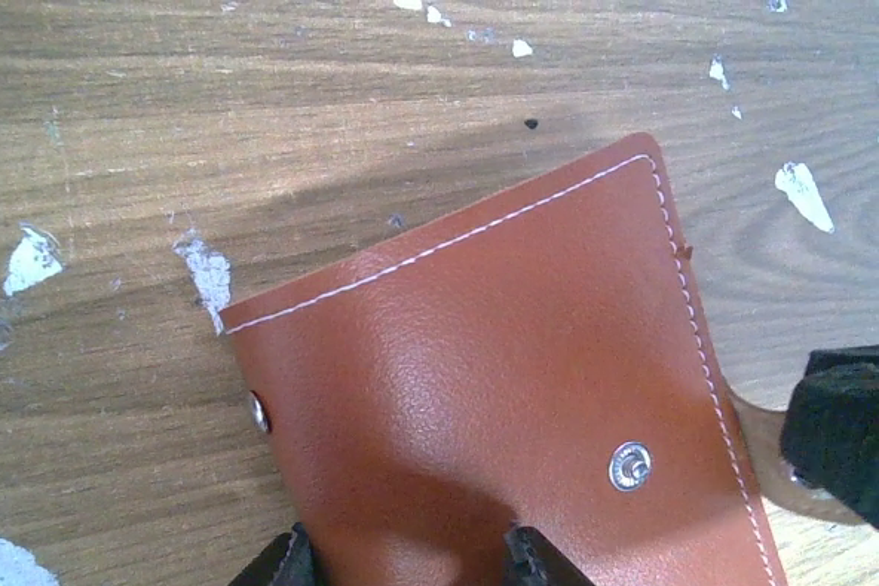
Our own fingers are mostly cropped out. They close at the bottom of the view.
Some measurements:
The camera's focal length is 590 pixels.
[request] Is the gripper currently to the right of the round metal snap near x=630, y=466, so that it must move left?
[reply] no
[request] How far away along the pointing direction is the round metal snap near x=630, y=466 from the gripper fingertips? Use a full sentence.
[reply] The axial distance from the jaws to the round metal snap near x=630, y=466 is 1.2 centimeters.
